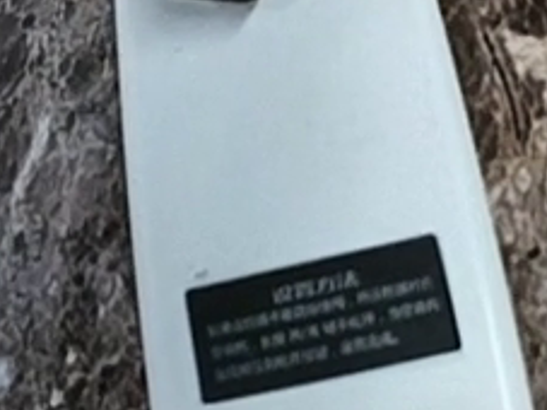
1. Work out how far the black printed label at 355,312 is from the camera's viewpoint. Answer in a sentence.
From where the picture was taken, the black printed label at 355,312 is about 11 cm away.
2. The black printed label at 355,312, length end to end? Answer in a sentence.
The longest measurement of the black printed label at 355,312 is around 4 cm.
